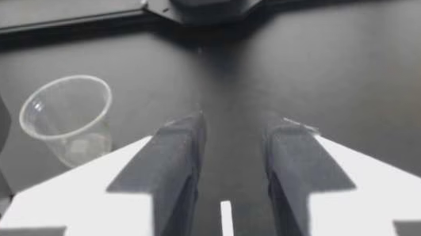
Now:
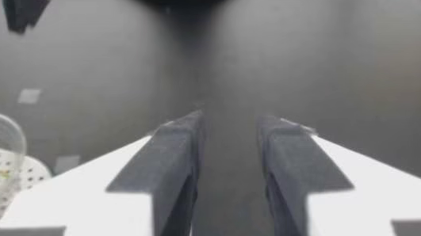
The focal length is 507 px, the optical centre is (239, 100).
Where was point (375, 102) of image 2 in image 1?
[405, 122]
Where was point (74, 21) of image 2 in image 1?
[114, 70]
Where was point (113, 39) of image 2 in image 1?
[151, 83]
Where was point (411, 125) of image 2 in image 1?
out of view
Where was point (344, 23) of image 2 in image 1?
[369, 46]
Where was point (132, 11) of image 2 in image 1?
[166, 55]
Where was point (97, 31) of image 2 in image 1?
[135, 77]
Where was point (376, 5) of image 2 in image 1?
[400, 25]
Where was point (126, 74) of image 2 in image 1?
[164, 116]
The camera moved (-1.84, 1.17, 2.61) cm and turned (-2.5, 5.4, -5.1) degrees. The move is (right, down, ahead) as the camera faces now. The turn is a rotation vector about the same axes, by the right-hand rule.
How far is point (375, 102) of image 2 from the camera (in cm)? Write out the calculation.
In image 1: (405, 122)
Lens distortion: small
Corrected for the turn = (405, 122) rotated by (2.5, -5.4, 5.1) degrees = (352, 112)
Parallax in x = 352 - 375 = -23 px
Pixels from centre = 352 - 239 = 113 px
Depth = (focal length · move right - pixels from centre · move ahead) / parallax = (507 · (-1.84) - 113 · 2.61) / (-23) = (-932.88 - 294.93) / (-23) = -1227.81 / (-23) = 53.4 cm
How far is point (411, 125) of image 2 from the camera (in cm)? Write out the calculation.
In image 1: out of view, so can't triangulate
Depth ≈ 51.6 cm
